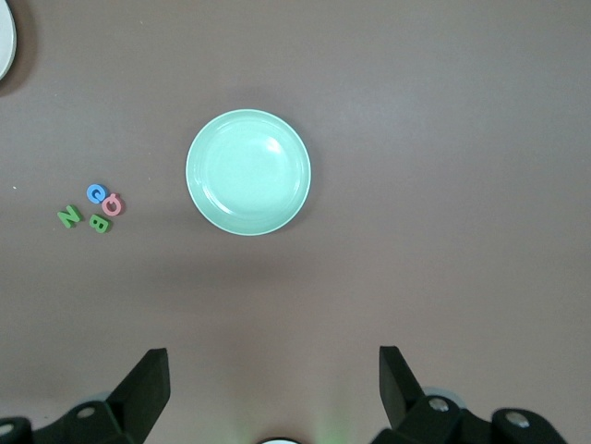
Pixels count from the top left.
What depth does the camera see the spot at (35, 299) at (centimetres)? Roughly 65 cm.
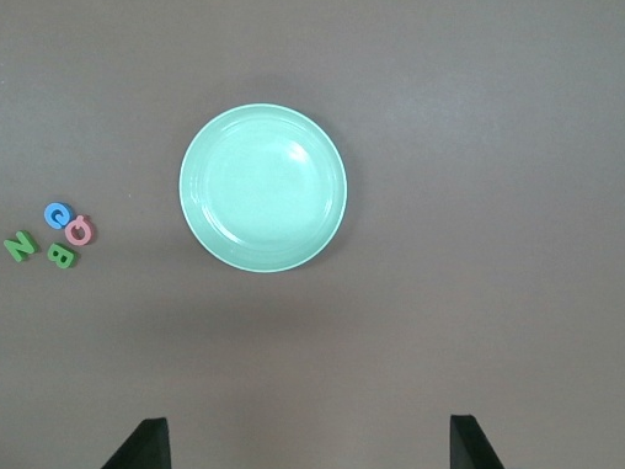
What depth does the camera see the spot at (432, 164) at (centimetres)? Roughly 58 cm.
